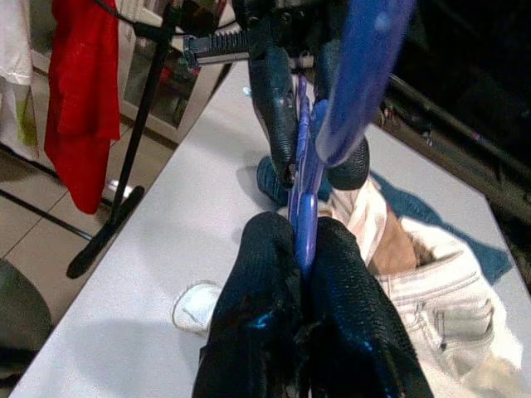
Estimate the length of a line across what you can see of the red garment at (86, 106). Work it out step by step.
Real size ≈ 15.3 cm
Edge pixels: (48, 105), (119, 108)
Apparent size = √((119 - 48)² + (108 - 105)²) = 71 px
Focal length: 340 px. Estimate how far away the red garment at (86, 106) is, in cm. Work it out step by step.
Depth = focal length × real size / apparent size = 340 × 15.3 / 71 = 73.3 cm
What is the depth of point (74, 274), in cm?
88.4
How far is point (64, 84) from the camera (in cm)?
67.4
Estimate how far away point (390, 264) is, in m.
0.361
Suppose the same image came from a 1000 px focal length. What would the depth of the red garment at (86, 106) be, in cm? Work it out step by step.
Depth = focal length × real size / apparent size = 1000 × 15.3 / 71 = 215.5 cm
